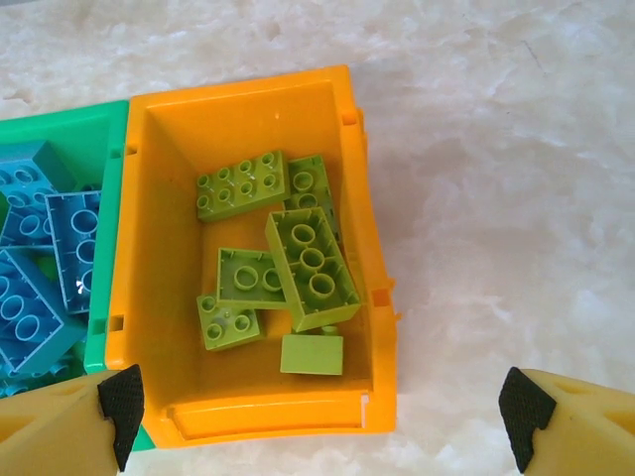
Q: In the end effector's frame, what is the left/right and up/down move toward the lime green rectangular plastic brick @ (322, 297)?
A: Right 0.1 in, down 1.5 in
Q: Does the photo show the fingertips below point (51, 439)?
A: No
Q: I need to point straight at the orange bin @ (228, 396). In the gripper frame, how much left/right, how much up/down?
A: Left 1.8 in, down 3.2 in
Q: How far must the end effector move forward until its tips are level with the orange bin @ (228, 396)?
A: About 2.9 in
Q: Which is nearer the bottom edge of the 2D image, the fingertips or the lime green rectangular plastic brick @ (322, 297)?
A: The fingertips
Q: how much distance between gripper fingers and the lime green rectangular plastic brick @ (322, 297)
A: About 4.1 in
